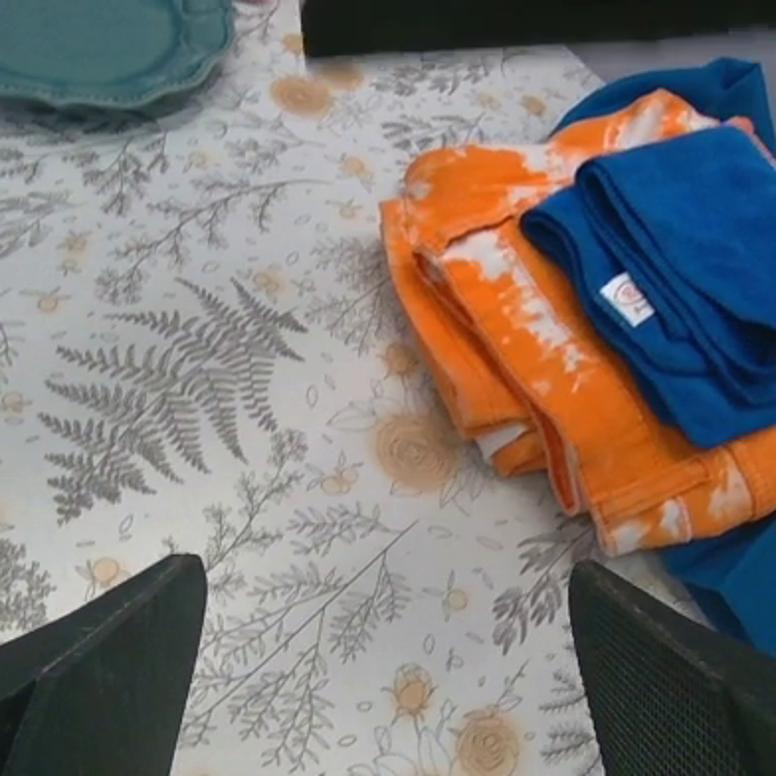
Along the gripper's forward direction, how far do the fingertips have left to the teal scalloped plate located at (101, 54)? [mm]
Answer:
394 millimeters
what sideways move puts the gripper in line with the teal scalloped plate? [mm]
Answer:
left: 167 millimeters
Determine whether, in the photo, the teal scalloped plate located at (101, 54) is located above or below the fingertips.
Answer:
above
